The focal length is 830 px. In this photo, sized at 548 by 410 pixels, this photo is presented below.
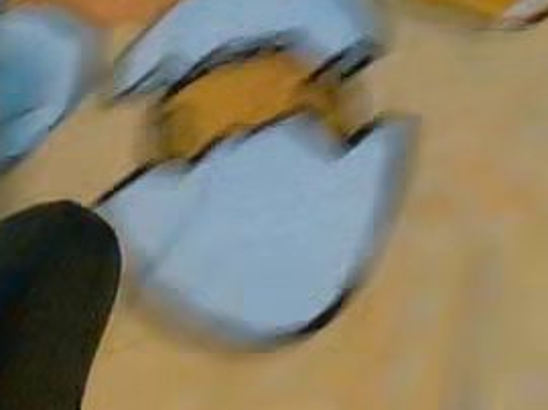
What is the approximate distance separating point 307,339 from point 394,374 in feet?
0.112

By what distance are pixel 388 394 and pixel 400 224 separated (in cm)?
7.3

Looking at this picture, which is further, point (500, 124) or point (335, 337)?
point (500, 124)

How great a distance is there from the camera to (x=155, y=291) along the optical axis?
0.322 m

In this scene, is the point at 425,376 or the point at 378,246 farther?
the point at 378,246

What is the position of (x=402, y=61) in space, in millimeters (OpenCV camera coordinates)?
(61, -68, 390)

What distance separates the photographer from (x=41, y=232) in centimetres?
9.1

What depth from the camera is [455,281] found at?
0.961 ft

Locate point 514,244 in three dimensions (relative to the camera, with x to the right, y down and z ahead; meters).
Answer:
(0.088, 0.015, 0.298)

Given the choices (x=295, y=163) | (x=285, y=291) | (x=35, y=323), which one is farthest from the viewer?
(x=295, y=163)

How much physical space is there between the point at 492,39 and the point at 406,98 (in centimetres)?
5.6

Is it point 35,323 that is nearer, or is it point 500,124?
point 35,323

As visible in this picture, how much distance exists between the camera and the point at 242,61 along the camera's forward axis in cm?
41.7

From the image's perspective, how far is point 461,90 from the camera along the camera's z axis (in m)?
0.365

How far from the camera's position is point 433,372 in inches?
10.70

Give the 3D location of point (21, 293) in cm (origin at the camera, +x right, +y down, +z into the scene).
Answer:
(-2.3, 0.8, 7.7)

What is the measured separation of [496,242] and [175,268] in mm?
123

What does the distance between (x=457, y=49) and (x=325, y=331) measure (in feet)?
0.545

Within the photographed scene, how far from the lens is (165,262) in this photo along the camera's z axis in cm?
33.0

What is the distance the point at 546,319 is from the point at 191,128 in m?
0.185

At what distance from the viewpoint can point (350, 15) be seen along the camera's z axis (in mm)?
429

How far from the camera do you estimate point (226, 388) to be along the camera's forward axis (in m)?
0.287

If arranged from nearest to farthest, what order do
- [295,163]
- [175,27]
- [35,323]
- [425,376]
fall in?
[35,323] < [425,376] < [295,163] < [175,27]
